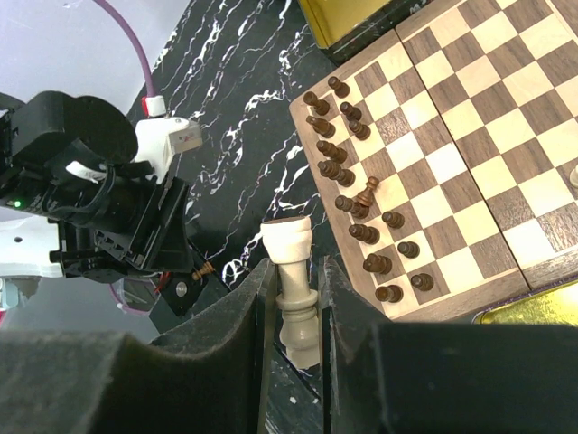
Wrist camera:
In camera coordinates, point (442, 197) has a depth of 343 mm.
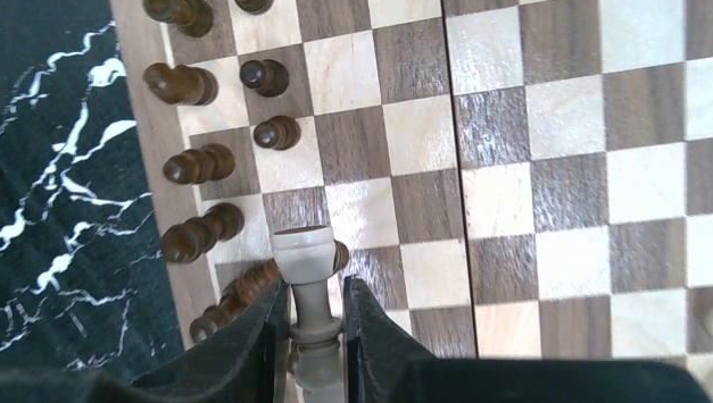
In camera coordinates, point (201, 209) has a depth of 231 mm.
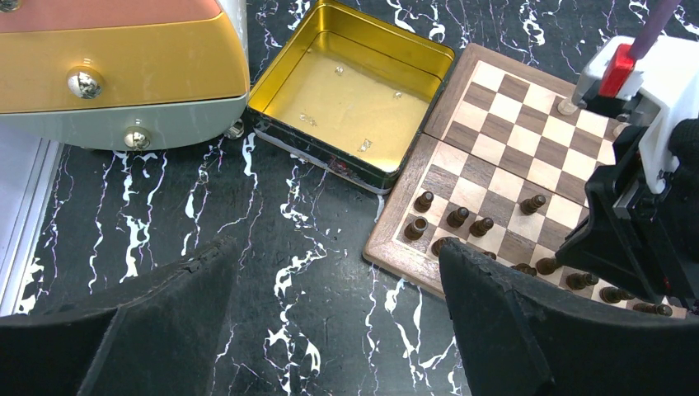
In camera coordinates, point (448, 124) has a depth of 380 mm.
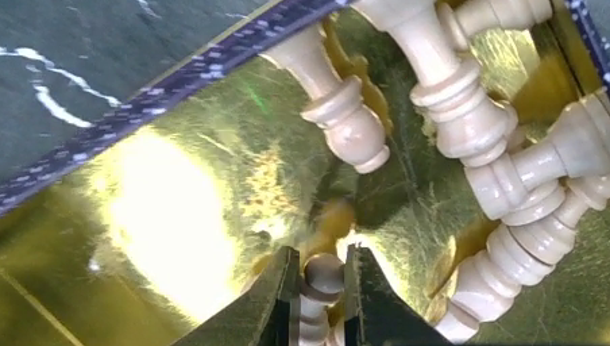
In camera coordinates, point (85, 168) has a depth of 164 mm.
